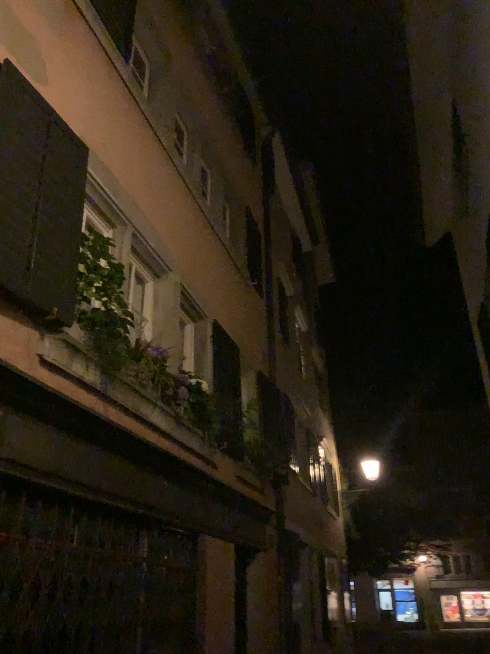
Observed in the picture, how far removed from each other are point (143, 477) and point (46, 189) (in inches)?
78.8

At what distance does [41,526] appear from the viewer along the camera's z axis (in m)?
2.96

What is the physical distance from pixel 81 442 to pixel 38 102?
6.64 ft

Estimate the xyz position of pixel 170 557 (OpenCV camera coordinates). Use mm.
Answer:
(-563, 1825, 4211)

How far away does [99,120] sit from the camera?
163 inches

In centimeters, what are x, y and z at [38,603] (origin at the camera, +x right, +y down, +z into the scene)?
(-103, 141, 273)

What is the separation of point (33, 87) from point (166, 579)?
3.49 m

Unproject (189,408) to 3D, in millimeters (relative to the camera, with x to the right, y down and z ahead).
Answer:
(-461, 740, 4566)

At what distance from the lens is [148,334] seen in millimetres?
4996

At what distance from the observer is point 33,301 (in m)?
2.86

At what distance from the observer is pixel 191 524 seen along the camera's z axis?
4.55 m

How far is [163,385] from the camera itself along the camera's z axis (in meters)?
4.22

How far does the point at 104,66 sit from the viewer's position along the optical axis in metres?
4.59

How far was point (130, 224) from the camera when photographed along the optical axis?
4.54 m

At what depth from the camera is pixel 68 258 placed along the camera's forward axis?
3195mm
